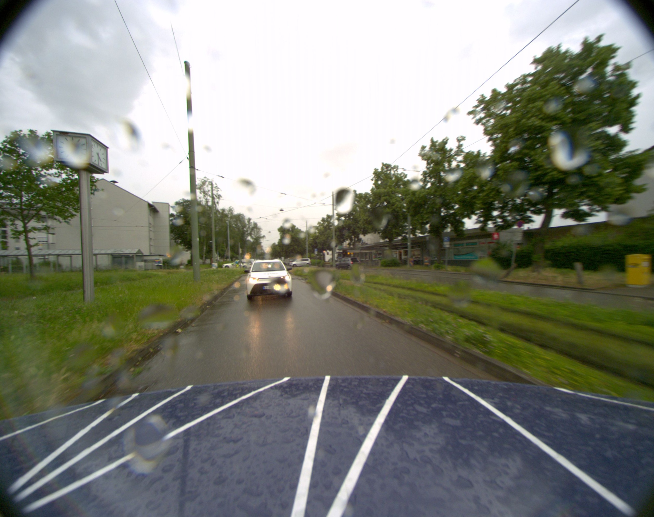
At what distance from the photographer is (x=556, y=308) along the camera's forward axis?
5.78 meters

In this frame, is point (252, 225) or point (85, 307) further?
point (252, 225)

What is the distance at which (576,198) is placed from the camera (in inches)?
440

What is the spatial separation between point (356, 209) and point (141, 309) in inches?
1424

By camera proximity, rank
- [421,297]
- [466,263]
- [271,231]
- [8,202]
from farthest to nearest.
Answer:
[271,231] → [466,263] → [8,202] → [421,297]

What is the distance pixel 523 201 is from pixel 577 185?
15.9 feet

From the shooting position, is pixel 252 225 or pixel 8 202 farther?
pixel 252 225

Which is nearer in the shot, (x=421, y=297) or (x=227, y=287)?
(x=421, y=297)

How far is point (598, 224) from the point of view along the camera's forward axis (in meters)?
16.9

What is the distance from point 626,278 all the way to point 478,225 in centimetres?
1061

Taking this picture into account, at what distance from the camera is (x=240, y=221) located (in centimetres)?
6624

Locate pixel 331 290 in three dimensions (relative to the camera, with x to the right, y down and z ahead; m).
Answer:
(0.15, 1.28, 9.85)

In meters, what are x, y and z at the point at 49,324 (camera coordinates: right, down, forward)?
(-5.77, 1.31, 4.76)

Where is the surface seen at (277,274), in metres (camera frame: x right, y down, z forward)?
(-2.02, 0.54, 9.12)

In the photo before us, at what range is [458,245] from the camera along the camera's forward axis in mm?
25938

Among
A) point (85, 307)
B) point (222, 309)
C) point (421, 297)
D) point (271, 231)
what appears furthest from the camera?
point (271, 231)

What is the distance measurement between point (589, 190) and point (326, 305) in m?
13.8

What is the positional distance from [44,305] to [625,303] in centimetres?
1736

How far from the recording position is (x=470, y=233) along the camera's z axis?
23.2 metres

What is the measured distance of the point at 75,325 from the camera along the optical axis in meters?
4.63

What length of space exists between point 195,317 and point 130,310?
1.51 metres

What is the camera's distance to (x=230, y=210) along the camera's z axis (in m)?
65.8

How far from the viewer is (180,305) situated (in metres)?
6.53
